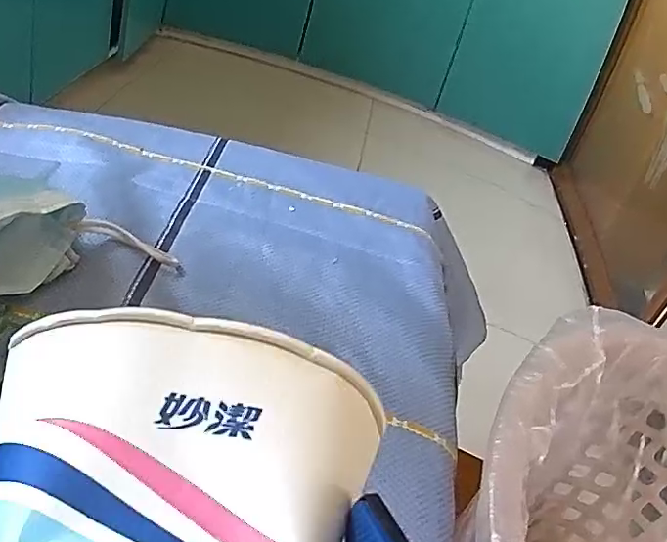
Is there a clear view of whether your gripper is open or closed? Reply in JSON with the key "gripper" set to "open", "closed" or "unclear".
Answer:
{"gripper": "unclear"}
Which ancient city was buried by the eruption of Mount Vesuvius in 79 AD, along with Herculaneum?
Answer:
Pompeii was buried along with Herculaneum by the eruption of Mount Vesuvius in 79 AD.
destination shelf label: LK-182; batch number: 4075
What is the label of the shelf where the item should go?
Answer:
The item should go to the shelf labelled LK-182.
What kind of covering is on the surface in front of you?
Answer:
A blue cloth with stripes
Next: depth of the spot at (153, 162) minus depth of the spot at (73, 471). (Unit: inches) Leave out the unit.
Answer:
10.1
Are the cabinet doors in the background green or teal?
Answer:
Yes, they are.
The paper cup near (172, 538) — depth? (Unit: inches) Leave out the unit.
Answer:
3.6
